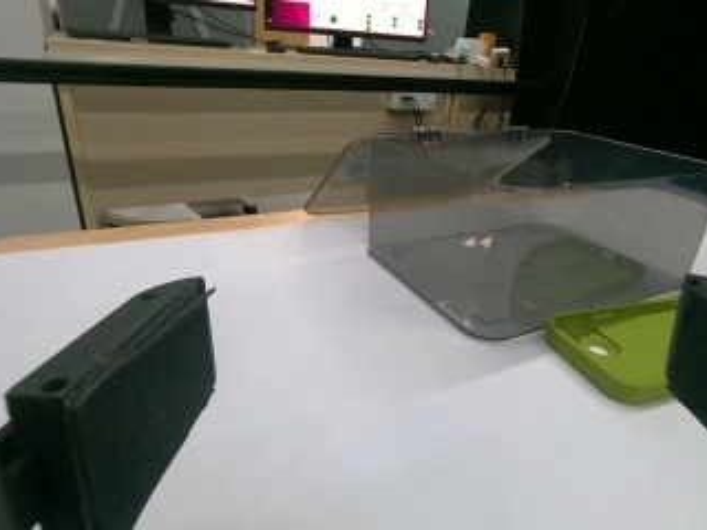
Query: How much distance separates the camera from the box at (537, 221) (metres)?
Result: ~0.259 metres
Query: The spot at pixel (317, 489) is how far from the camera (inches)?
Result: ~7.4 inches
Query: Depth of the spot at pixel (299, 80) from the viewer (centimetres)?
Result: ~114.1 centimetres
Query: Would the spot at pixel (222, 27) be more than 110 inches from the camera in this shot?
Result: No
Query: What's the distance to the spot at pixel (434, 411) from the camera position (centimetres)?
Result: ~23.0 centimetres
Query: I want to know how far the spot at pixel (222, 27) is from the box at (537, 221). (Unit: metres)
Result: ~1.825 metres
